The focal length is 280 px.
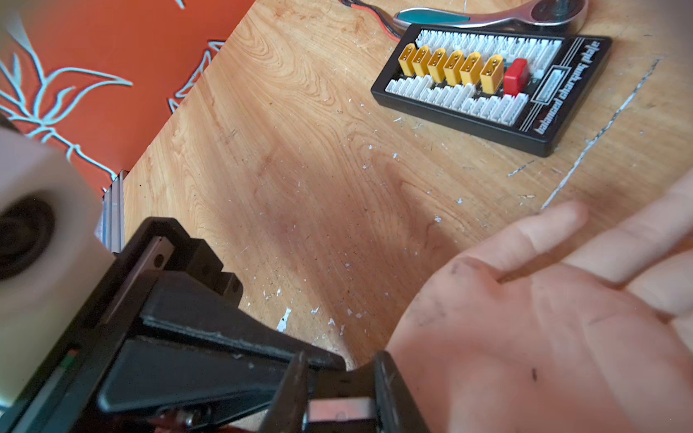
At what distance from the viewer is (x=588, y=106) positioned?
16.9 centimetres

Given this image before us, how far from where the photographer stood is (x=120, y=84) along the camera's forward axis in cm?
49.8

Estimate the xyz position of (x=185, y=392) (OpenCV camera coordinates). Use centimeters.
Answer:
(-5.4, 5.5, 9.3)

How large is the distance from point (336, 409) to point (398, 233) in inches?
5.81

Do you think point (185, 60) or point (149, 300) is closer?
point (149, 300)

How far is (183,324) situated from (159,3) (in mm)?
578

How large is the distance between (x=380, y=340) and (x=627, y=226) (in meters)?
0.14

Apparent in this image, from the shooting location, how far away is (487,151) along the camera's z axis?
0.19m

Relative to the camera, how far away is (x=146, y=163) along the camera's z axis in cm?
52.1

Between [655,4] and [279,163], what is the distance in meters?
0.30

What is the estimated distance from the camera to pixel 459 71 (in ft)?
0.65

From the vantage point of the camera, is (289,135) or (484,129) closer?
(484,129)

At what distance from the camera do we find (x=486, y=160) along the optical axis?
0.19m

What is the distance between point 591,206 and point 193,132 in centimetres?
50.5

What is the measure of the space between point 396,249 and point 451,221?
4.2cm

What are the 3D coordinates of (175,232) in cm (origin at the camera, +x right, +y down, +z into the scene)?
(-8.4, 0.7, 13.4)

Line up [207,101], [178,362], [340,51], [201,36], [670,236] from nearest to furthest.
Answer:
1. [178,362]
2. [670,236]
3. [340,51]
4. [207,101]
5. [201,36]

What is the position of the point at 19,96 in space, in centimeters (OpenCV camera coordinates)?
(-53.5, -18.3, 44.1)

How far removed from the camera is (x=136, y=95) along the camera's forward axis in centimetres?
51.9

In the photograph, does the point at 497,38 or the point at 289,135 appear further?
the point at 289,135

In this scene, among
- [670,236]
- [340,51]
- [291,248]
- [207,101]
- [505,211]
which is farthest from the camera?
[207,101]

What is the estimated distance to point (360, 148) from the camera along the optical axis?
0.25 m

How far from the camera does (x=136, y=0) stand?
445 millimetres
